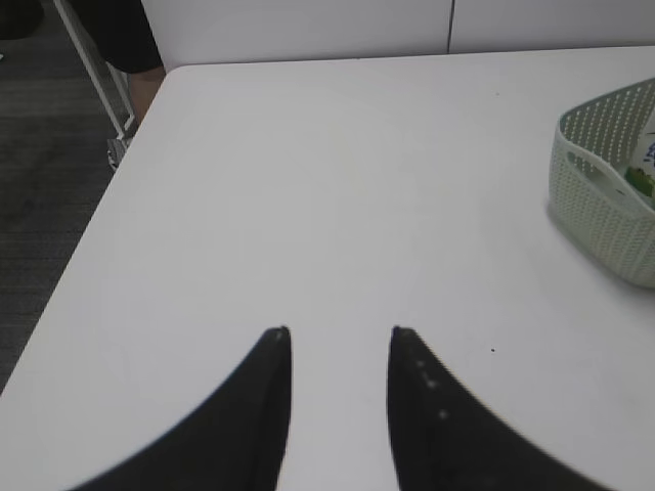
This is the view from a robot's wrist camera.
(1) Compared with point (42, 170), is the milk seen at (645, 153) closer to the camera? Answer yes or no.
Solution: Yes
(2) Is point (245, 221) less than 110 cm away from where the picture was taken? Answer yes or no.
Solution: Yes
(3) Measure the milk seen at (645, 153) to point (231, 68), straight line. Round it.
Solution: About 50 cm
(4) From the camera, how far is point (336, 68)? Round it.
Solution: About 66 cm
